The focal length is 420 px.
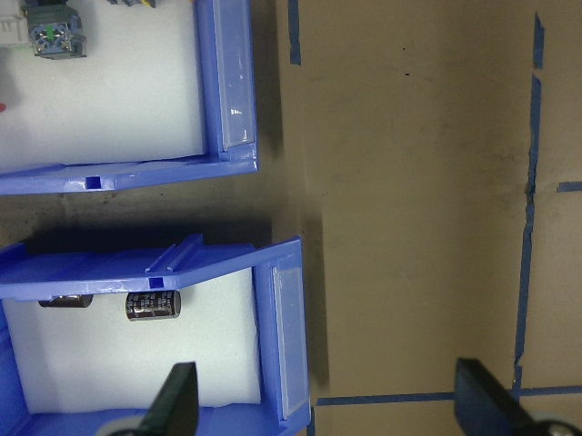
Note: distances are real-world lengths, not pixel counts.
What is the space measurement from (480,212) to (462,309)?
0.361ft

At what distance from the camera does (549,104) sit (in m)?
0.421

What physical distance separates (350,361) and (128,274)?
0.889 feet

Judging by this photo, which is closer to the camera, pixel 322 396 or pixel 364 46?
pixel 364 46

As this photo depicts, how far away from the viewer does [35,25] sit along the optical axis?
37.0cm

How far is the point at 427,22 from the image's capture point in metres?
0.406

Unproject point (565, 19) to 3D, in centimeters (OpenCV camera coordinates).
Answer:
(26.2, -19.2, 40.5)

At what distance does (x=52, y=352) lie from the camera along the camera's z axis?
17.51 inches

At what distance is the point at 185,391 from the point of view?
0.130 metres

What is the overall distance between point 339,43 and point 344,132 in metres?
0.085

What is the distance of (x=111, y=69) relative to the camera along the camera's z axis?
0.400 meters

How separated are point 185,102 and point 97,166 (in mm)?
101

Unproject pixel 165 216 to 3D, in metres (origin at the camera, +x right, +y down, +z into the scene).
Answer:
(-0.136, -0.001, 0.443)

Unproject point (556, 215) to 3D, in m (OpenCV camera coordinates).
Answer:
(0.277, -0.002, 0.443)

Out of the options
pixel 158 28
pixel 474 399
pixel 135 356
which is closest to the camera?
pixel 474 399

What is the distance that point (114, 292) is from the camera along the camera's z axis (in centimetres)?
31.9

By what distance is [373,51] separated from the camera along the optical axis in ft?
1.348

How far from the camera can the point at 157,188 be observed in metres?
0.437

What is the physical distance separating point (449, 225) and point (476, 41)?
0.607 feet

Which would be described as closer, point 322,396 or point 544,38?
point 544,38

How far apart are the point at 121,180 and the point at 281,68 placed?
0.627ft

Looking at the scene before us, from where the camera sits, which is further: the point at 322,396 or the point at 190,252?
the point at 322,396

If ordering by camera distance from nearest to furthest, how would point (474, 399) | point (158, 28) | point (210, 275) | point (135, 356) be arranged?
point (474, 399) < point (210, 275) < point (158, 28) < point (135, 356)
